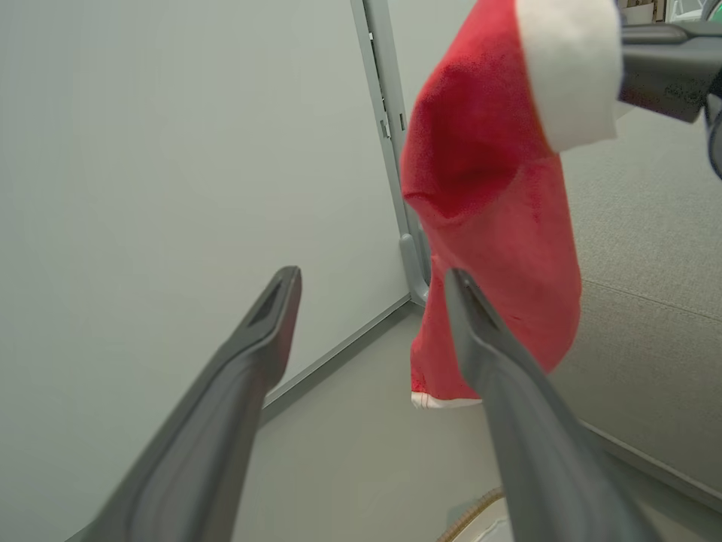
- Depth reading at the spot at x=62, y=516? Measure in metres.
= 0.565
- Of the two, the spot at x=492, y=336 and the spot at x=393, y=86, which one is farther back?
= spot at x=393, y=86
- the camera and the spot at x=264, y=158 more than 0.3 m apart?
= Yes
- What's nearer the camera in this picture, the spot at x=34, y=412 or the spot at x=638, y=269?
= spot at x=638, y=269
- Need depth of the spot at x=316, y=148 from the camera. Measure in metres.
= 0.670
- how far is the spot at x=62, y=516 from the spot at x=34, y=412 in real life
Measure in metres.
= 0.201
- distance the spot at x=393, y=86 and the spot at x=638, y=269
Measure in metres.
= 0.559
